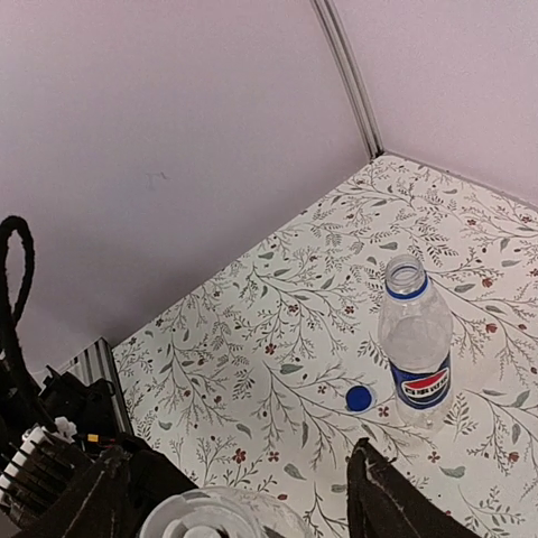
<question>Is the Pepsi bottle at pixel column 414, row 359 leftward or rightward of the gripper?
A. left B. right</question>
<answer>B</answer>
<question>The Pepsi bottle at pixel column 414, row 359 — how far ahead of the fingertips along the approach axis?
A. 14.6 centimeters B. 7.1 centimeters</question>
<answer>A</answer>
